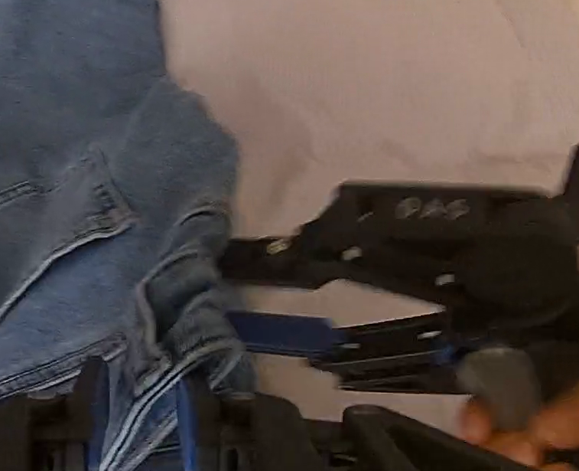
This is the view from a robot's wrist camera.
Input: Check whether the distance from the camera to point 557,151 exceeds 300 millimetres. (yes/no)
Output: yes
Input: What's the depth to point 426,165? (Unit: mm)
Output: 512
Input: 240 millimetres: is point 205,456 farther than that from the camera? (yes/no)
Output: no
